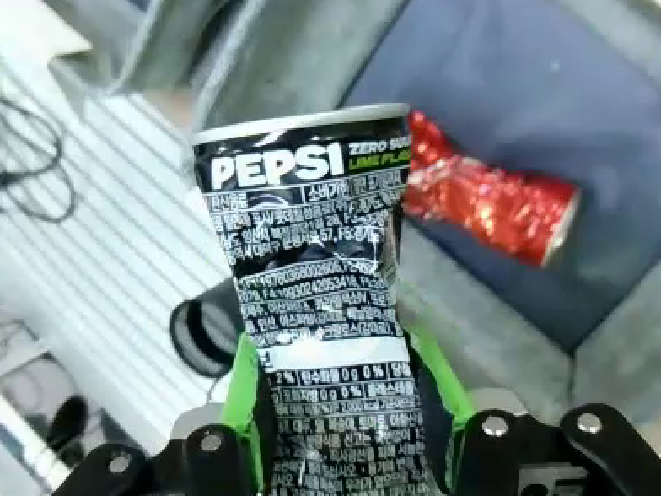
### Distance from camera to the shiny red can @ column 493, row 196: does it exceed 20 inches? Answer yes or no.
No.

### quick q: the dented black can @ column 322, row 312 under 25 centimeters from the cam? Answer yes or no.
Yes.

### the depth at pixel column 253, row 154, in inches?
Approximately 4.8 inches.

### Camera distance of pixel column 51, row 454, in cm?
Approximately 74.0 centimeters.

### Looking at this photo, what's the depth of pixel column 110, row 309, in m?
Approximately 0.756 meters.

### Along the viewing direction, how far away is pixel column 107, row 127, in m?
Approximately 0.662 meters.

